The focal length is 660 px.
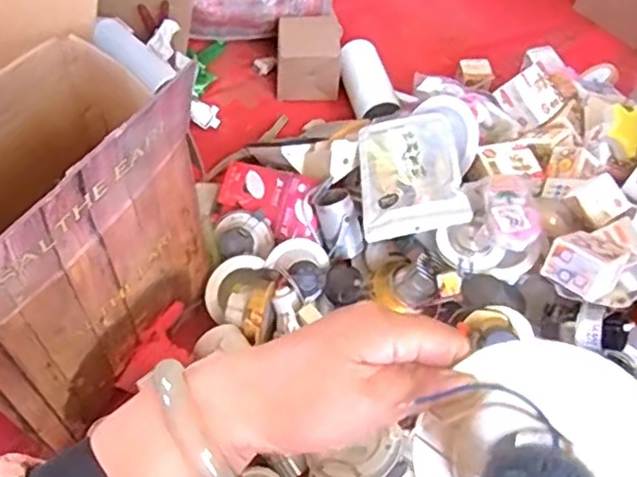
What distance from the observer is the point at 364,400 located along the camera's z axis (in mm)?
269

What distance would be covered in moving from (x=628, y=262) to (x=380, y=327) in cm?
64.1

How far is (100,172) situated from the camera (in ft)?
1.782

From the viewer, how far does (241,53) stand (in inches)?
51.59

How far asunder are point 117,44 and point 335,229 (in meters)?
0.481

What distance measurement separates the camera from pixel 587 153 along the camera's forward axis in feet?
3.247

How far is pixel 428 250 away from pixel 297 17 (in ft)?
1.867

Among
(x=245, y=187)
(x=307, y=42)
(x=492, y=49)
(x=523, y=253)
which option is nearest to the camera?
(x=523, y=253)

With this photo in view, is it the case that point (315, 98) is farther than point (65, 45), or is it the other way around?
point (315, 98)

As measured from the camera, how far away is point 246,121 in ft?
3.854

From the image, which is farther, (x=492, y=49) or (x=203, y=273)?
(x=492, y=49)

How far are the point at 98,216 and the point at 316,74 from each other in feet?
2.255

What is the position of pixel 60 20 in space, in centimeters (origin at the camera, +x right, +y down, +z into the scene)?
(-31.0, -26.2, 78.4)

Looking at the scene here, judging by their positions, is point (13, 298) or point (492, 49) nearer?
point (13, 298)

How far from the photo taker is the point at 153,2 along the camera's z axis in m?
1.136

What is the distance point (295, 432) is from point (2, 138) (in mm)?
637

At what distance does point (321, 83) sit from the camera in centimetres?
120.3

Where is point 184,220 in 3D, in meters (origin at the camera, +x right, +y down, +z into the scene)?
(-0.157, -0.021, 0.763)

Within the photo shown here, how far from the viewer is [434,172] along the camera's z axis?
933 mm

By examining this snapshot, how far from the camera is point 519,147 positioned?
1.001 metres

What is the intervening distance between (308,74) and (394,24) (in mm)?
286

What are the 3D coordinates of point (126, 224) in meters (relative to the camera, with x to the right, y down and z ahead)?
(-0.188, -0.014, 0.633)

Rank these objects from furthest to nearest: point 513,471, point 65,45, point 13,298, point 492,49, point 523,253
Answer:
point 492,49
point 523,253
point 65,45
point 13,298
point 513,471
